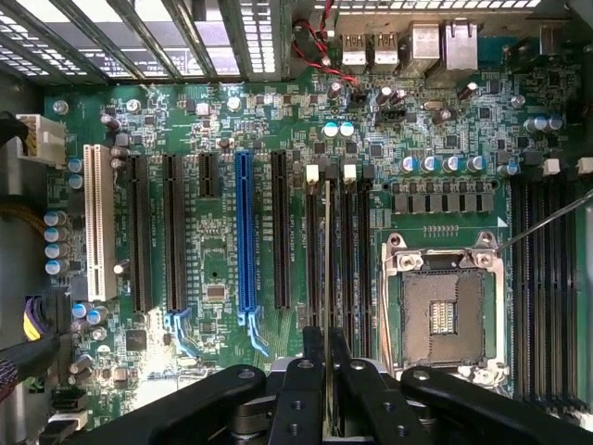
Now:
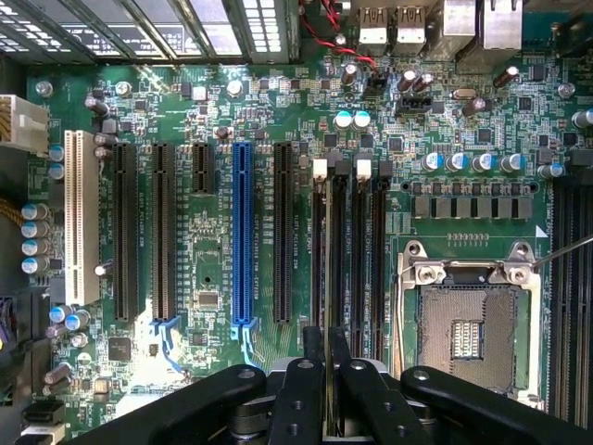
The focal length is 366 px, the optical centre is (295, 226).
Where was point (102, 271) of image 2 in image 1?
[120, 269]
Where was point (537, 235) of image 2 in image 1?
[499, 224]
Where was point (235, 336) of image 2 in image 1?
[242, 322]
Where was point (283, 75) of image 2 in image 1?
[277, 92]
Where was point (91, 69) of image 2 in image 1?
[102, 89]
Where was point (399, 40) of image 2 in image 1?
[377, 61]
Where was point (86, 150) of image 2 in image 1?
[103, 162]
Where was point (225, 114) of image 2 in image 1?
[226, 127]
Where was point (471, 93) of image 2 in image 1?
[438, 104]
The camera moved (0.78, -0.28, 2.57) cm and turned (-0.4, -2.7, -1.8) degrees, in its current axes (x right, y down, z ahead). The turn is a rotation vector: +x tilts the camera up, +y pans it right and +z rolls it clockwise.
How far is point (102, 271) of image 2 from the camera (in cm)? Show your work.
Same point in image 1: (120, 269)
Lens distortion: small
Corrected for the turn = (120, 269) rotated by (0.4, 2.7, 1.8) degrees = (140, 260)
Shift in x = 140 − 102 = 38 px
Pixels from centre = 140 − 295 = -155 px
Depth = (focal length × move right − pixels from centre × move ahead) / shift = (366 × 0.78 − (-155) × 2.57) / 38 = (285.48 − (-398.35)) / 38 = 683.83 / 38 = 18.0 cm
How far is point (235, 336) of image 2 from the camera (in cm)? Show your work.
Same point in image 1: (242, 322)
Lens distortion: small
Corrected for the turn = (242, 322) rotated by (0.4, 2.7, 1.8) degrees = (257, 317)
Shift in x = 257 − 235 = 22 px
Pixels from centre = 257 − 295 = -38 px
Depth = (focal length × move right − pixels from centre × move ahead) / shift = (366 × 0.78 − (-38) × 2.57) / 22 = (285.48 − (-97.66)) / 22 = 383.14 / 22 = 17.4 cm
